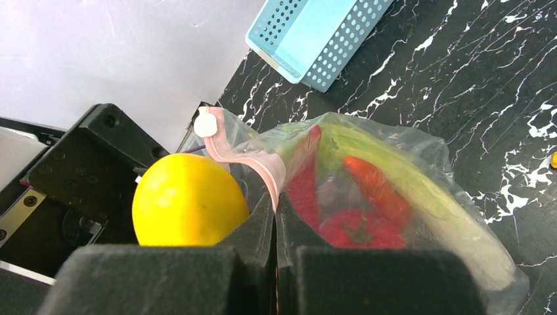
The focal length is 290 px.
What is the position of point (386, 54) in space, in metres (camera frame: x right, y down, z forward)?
(0.176, -0.174, 0.464)

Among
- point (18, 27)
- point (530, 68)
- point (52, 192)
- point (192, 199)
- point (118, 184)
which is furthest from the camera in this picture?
point (18, 27)

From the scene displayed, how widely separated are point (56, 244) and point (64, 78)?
57.6 cm

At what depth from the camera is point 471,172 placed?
1.171ft

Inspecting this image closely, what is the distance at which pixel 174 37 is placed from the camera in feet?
2.118

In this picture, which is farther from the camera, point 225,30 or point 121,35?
point 225,30

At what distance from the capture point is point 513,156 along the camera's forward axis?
332 mm

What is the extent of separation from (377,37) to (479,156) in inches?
10.01

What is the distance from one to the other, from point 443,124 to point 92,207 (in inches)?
16.15

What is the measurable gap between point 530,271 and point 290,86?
47.0 centimetres

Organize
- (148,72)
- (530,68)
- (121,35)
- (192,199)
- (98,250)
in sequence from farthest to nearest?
(148,72) > (121,35) > (530,68) > (192,199) > (98,250)

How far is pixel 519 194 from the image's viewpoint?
0.321 meters

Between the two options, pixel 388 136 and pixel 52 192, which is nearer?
pixel 52 192

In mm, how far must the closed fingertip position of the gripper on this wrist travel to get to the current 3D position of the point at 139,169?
95

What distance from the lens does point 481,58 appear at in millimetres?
372

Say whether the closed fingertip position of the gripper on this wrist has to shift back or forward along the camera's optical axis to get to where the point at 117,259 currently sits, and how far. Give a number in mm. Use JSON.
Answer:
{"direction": "back", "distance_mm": 116}

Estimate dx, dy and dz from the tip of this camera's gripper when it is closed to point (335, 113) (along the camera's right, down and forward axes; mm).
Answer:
(97, -98, 333)

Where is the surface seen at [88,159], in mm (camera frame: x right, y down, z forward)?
(-114, 0, 170)

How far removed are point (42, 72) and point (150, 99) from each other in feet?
0.706

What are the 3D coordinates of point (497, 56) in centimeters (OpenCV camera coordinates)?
(28.0, -13.4, 36.1)

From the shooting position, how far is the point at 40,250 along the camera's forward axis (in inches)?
6.24

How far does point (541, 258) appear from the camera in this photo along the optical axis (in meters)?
0.301

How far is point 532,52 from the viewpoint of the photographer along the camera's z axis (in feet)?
1.108

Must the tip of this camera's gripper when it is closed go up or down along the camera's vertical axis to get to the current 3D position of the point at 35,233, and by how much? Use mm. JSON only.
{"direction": "down", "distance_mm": 22}

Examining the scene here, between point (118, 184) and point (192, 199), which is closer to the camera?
point (192, 199)

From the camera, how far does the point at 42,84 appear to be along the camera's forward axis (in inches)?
22.70

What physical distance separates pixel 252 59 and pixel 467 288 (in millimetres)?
721
